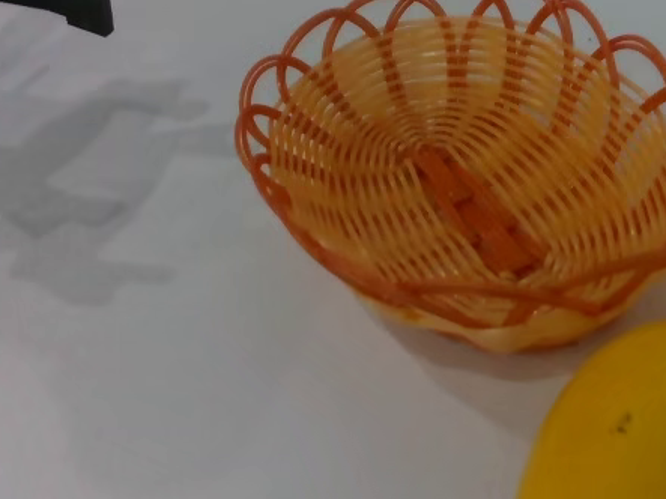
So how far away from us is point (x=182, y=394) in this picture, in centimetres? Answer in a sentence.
Measured from the camera, point (x=182, y=394) is 31.0 centimetres away.
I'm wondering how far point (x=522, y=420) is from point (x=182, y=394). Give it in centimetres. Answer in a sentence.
The 3D distance between point (x=182, y=394) and point (x=522, y=420) comes to 11.5 centimetres.
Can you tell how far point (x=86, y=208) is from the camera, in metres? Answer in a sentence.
From where the picture was taken, point (x=86, y=208) is about 0.408 metres away.
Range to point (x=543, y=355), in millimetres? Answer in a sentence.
The distance between the lens and point (x=543, y=355) is 277 millimetres.
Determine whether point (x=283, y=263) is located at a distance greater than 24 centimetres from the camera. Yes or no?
Yes
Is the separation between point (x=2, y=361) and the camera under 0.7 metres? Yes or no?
Yes
